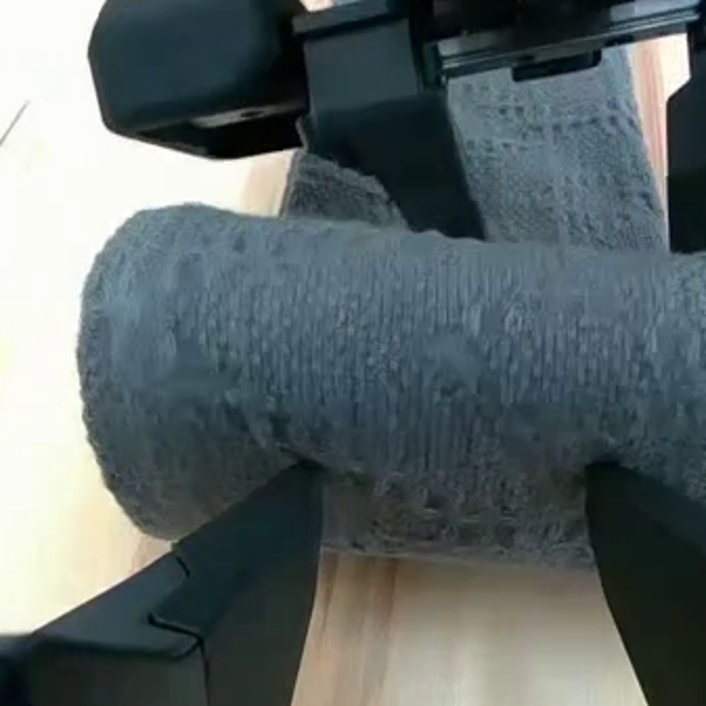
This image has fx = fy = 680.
Operator: What distance is the woven grey roll at (434, 363) from the robot's fingertips? Reply in plain English.
Robot: I'd put it at 2.4 centimeters.
